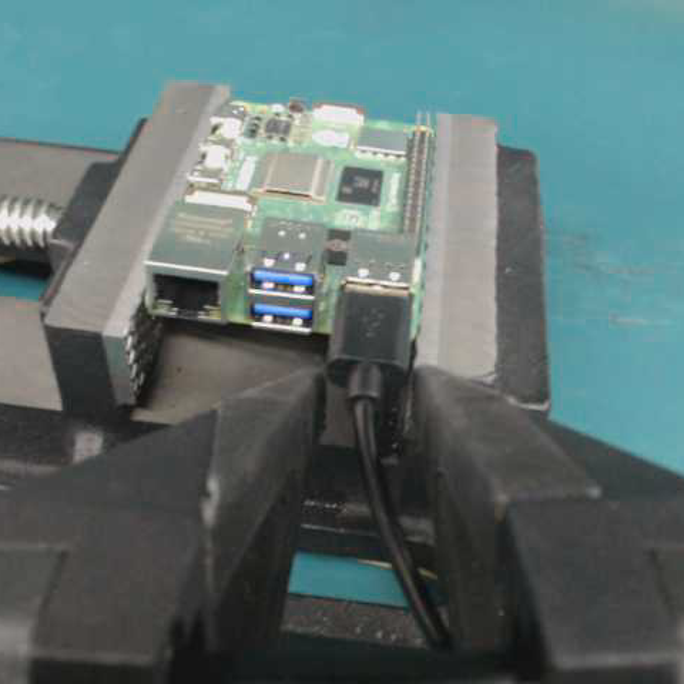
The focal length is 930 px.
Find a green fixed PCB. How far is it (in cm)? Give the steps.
Location: (302, 203)
Edges: (174, 205), (425, 228)
Size in the image = sqrt((425 - 174)^2 + (228 - 205)^2) = 252 px
Physical size ≈ 5.7 cm
Depth = focal length * physical size / size in the image = 930 * 5.7 / 252 = 21.0 cm
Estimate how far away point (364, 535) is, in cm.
20.8
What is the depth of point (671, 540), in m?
0.08
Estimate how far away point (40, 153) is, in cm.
26.9
